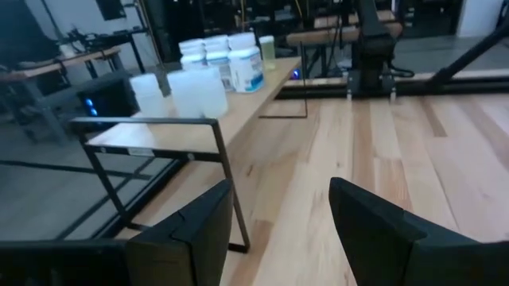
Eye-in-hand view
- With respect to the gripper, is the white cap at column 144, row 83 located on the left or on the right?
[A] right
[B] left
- B
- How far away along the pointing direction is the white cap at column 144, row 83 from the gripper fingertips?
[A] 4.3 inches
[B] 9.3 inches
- B
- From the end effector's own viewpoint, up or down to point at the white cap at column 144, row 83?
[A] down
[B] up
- B
